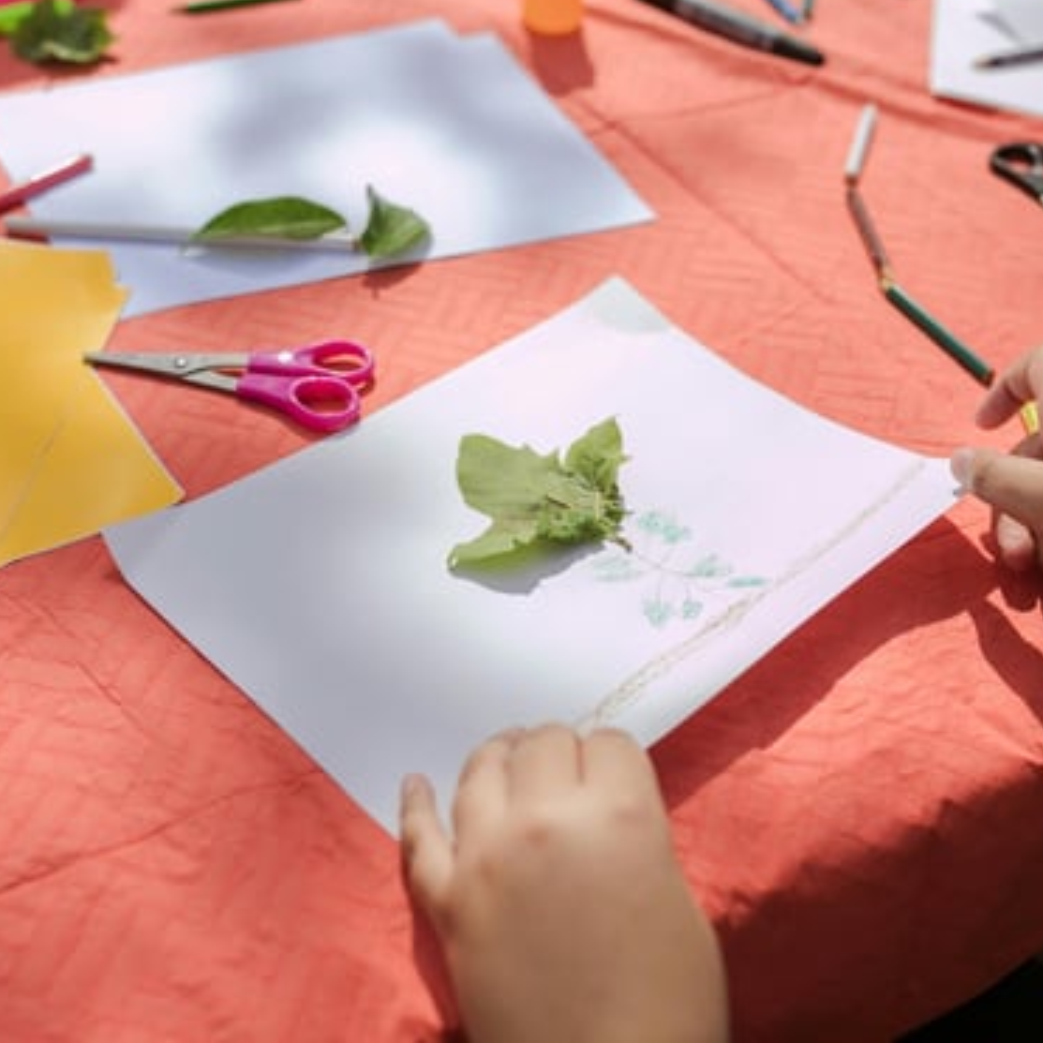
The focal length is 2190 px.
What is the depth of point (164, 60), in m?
1.140
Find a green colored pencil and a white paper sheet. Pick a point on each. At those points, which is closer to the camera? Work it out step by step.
Green colored pencil: at (937, 333), depth ~ 99.7 cm
White paper sheet: at (543, 633), depth ~ 85.0 cm
Depths: 85.0 < 99.7
Closer: white paper sheet
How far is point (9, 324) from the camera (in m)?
0.958
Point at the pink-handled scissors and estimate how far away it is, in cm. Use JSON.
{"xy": [274, 378], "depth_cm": 94.0}
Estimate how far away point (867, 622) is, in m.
0.867
